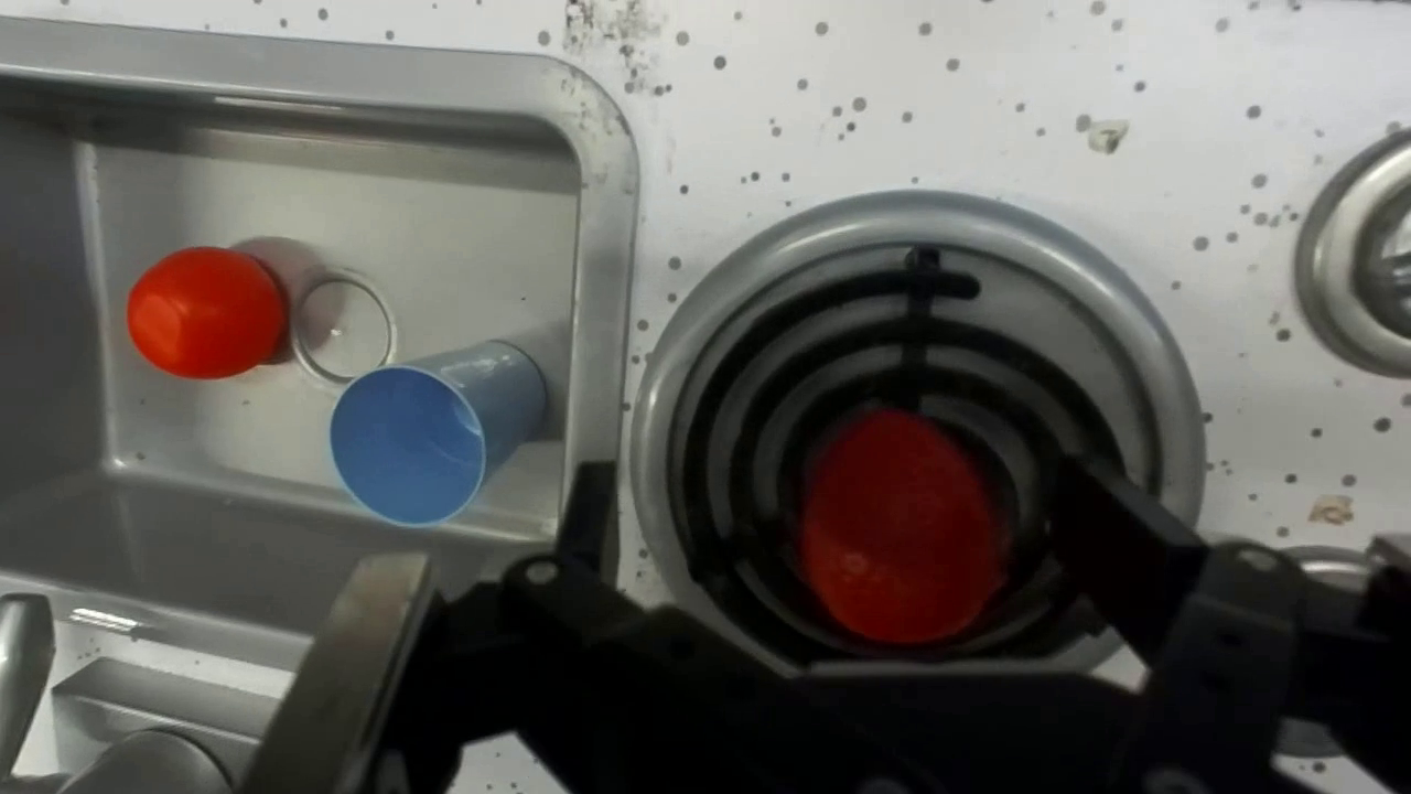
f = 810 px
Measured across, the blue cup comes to 0.06 m.
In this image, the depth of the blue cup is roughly 0.24 m.
